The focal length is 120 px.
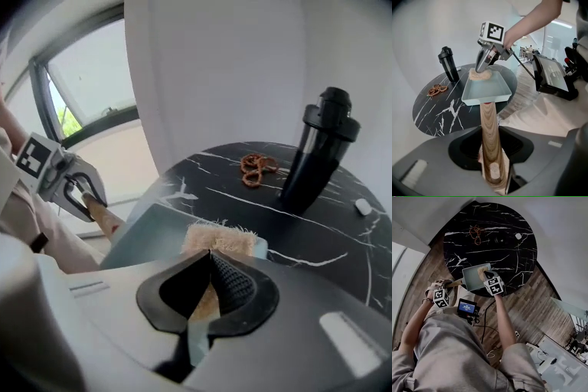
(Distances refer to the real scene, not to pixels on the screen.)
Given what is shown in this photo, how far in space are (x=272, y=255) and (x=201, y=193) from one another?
0.19m

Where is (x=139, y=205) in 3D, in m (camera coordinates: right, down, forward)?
(-0.133, 0.023, 0.263)

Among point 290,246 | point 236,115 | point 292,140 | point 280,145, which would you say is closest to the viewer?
point 290,246

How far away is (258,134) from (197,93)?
1.493ft

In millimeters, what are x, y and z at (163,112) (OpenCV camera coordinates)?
(-175, -420, 511)

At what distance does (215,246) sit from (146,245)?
0.425ft

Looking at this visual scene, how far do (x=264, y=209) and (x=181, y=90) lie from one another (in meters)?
0.64

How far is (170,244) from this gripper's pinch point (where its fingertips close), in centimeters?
9.5

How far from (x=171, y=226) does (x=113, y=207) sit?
1307 millimetres

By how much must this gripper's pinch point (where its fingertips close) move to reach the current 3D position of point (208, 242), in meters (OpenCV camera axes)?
(0.007, -0.001, 0.011)

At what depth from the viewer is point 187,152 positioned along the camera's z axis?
2.199ft

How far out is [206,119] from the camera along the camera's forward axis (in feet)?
1.84

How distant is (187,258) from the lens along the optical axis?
0.09 metres

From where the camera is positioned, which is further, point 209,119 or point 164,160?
point 164,160

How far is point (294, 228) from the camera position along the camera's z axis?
16.3 cm

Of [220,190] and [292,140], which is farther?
[292,140]

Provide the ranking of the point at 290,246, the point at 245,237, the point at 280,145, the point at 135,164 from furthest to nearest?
the point at 135,164
the point at 280,145
the point at 290,246
the point at 245,237

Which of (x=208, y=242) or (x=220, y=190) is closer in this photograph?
(x=208, y=242)

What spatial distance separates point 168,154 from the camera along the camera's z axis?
26.24 inches

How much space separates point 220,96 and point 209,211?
0.62m

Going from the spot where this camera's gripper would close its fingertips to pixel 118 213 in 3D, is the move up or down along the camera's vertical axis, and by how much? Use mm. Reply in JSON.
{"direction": "down", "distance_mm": 129}

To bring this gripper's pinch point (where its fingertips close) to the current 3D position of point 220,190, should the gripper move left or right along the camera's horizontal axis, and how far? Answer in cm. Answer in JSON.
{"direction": "right", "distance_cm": 4.9}

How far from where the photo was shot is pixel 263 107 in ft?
1.71

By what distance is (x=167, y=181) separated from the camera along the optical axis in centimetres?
31.4

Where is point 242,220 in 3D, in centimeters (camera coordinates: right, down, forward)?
(8.4, 4.5, 19.8)

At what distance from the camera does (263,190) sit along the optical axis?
240 millimetres

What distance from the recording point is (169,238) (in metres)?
0.19
